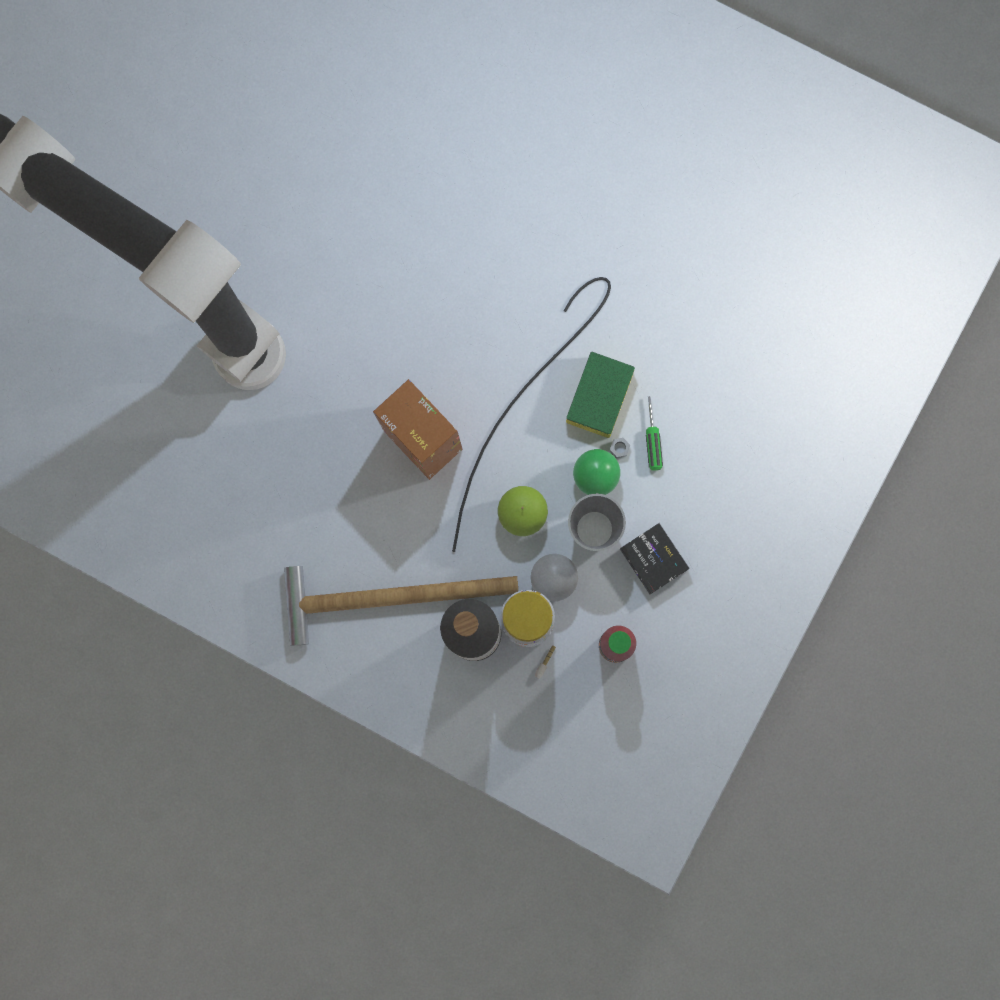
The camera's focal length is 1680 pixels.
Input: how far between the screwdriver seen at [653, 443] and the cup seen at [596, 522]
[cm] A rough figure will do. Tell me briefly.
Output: That's roughly 14cm.
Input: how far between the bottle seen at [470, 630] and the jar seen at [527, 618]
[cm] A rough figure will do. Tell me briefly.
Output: That's roughly 18cm.
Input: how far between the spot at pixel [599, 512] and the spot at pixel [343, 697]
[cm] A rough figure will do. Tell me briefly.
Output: That's roughly 45cm.
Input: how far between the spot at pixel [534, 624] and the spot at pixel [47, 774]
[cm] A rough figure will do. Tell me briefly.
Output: That's roughly 136cm.
